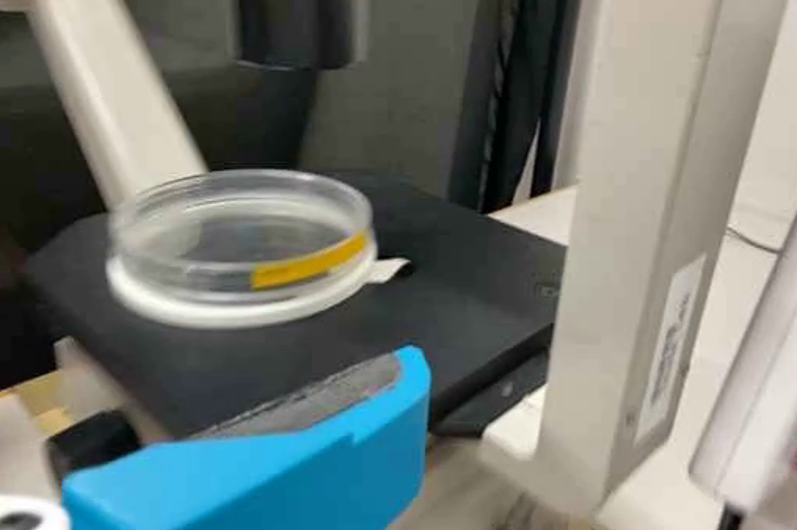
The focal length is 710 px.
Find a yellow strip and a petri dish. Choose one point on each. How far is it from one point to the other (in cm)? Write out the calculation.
Yellow strip: pixel (275, 273), depth ≈ 23.7 cm
Petri dish: pixel (221, 248), depth ≈ 25.5 cm
Offset in the image plane ≈ 2.4 cm
Depth offset = 25.5 - 23.7 = 1.8 cm
Distance = √(offset in the image plane² + depth offset²) = √(2.4² + 1.8²) = 3.0 cm
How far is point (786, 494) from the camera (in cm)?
22.1
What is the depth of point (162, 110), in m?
0.366
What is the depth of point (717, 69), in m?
0.142
